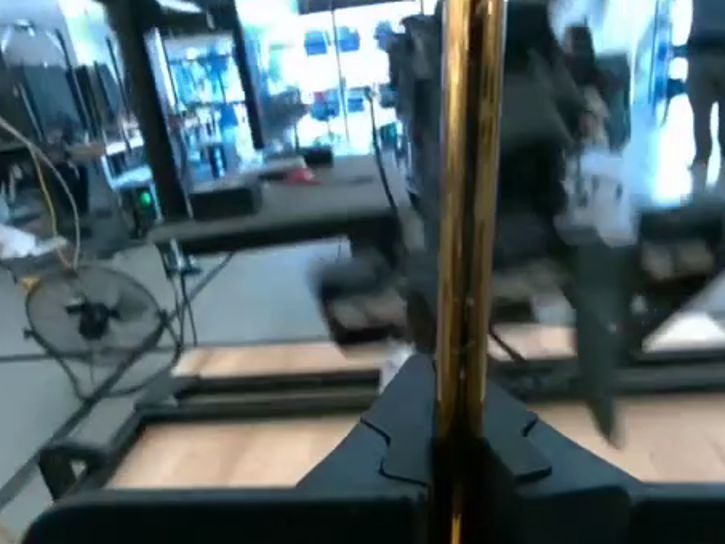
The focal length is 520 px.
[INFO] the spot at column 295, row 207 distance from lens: 0.953 meters
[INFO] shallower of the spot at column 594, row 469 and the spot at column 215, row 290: The spot at column 594, row 469
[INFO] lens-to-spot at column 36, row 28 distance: 4.222 meters
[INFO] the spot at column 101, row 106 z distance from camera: 4.497 meters
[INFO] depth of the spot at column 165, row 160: 0.926 meters
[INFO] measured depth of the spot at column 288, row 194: 1.052 meters
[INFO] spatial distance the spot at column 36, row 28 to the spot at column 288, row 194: 4.398 meters
